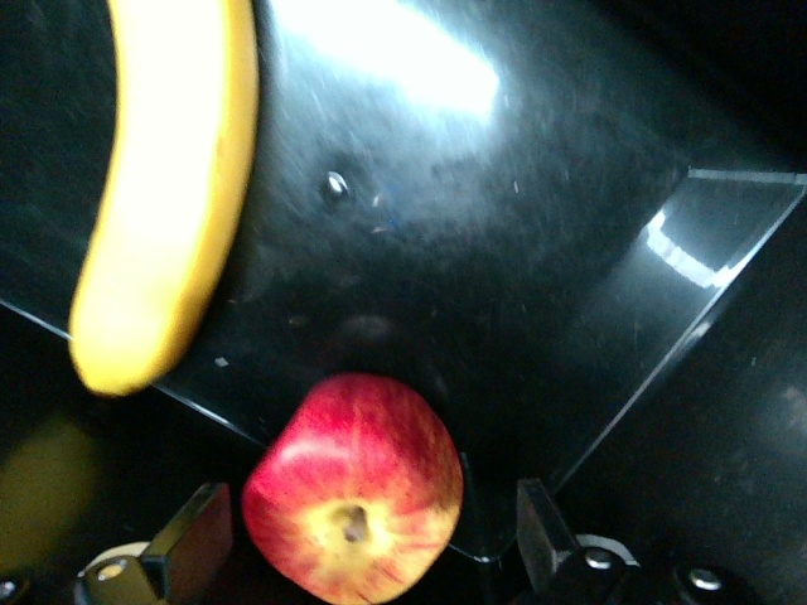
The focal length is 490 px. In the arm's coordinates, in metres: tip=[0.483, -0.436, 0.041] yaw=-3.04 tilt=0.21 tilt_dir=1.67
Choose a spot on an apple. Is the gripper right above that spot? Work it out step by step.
Apple: pixel (354, 503)
Spot straight below the gripper: (376, 492)
Offset right in the picture ≈ -0.005 m
Offset up in the picture ≈ 0.008 m, after correcting for the viewing angle (in raw pixels, the point is below the landing spot)
Picture right, in the arm's axes = (cos(yaw), sin(yaw)) = (cos(-3.04), sin(-3.04)) = (-0.995, -0.101)
Picture up, in the arm's axes = (-sin(yaw), cos(yaw)) = (0.101, -0.995)
Move = offset right × picture right + offset up × picture up = -0.005 × (-0.995, -0.101) + 0.008 × (0.101, -0.995) = (0.006, -0.007) m
Target = tip + move = (0.483, -0.436) + (0.006, -0.007) = (0.489, -0.443) m
Distance to move = √(0.006² + (-0.007)²) = 0.009 m
Lined up (within 0.02 m)? 0.009 < 0.02, so yes
